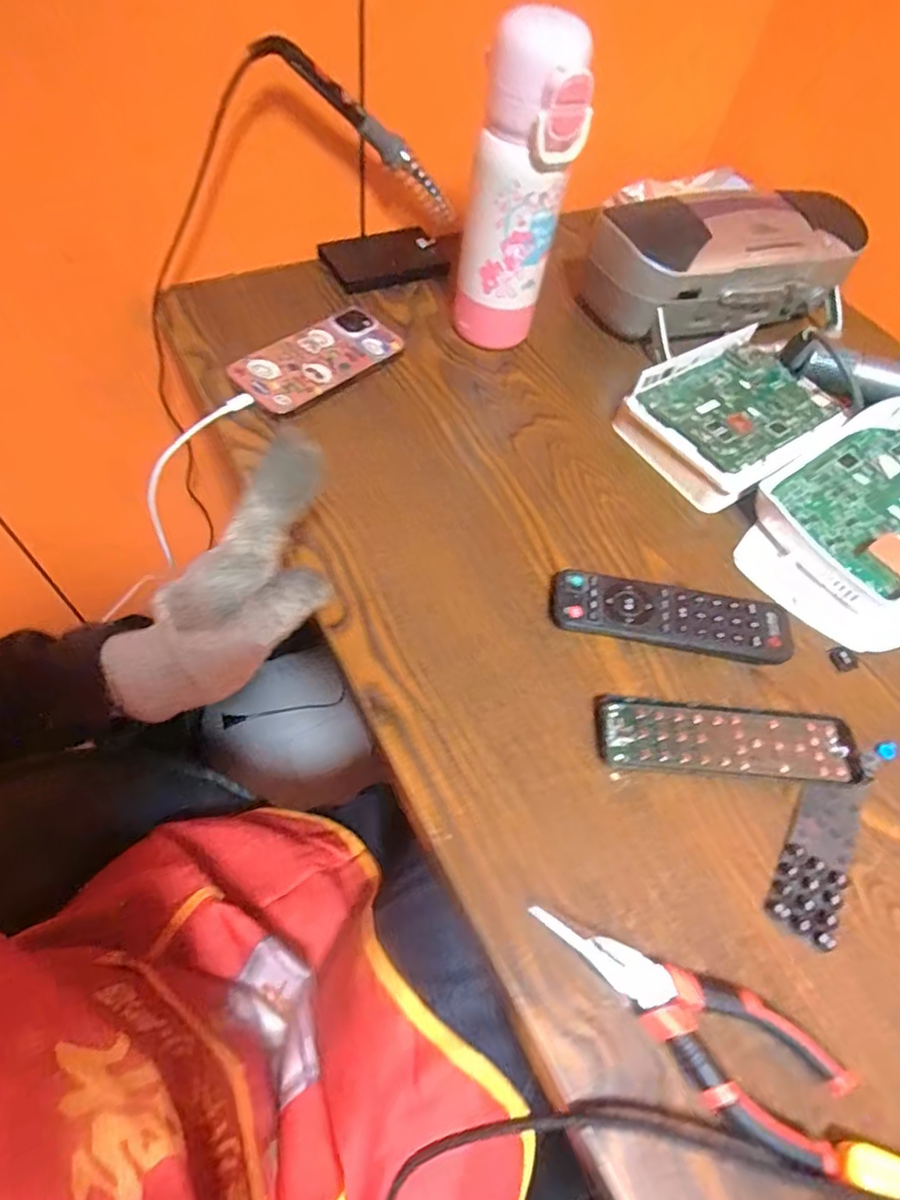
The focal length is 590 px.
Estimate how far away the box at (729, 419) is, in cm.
49.6
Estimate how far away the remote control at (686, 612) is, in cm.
40.2
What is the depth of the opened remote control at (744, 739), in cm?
36.3
